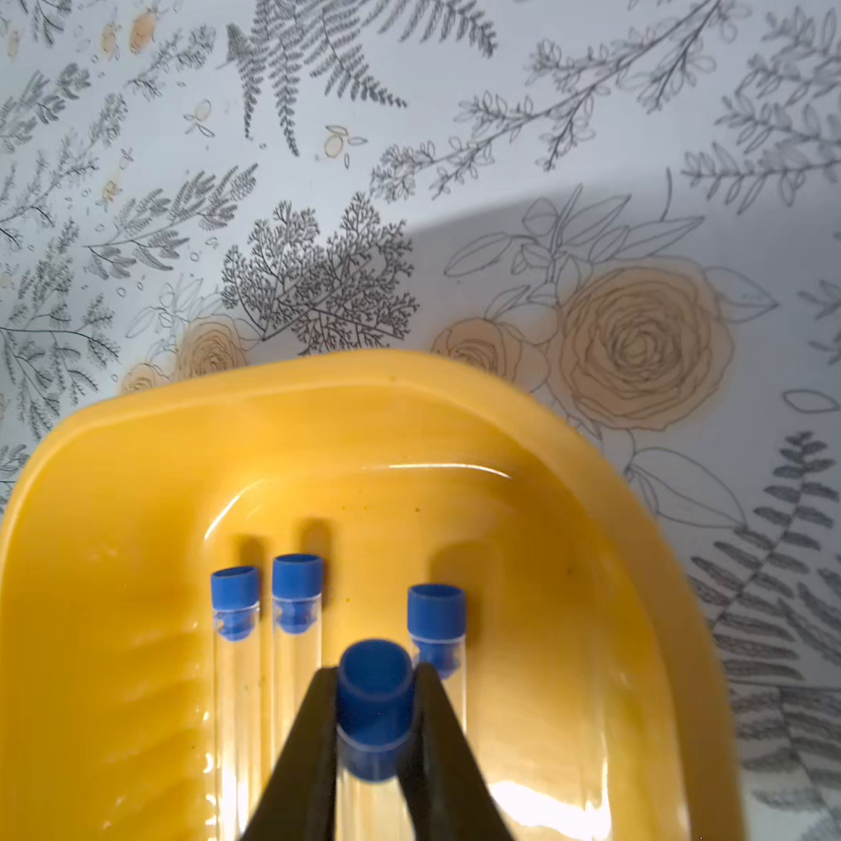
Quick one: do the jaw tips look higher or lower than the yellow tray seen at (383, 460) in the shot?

Lower.

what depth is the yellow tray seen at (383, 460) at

~14.0 centimeters.

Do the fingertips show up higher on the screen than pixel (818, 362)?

No.

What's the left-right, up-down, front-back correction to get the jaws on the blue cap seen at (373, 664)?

0.0 centimeters right; 1.1 centimeters up; 0.2 centimeters back.

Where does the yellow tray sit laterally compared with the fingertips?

0.3 centimeters right.

